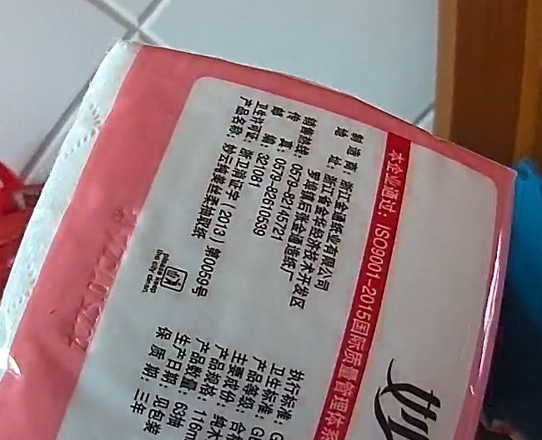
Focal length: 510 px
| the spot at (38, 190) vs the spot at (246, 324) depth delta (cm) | 60.7 |
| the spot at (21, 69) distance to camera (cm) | 69.8 |
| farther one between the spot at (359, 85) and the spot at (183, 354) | spot at (359, 85) |
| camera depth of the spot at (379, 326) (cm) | 8.7 |
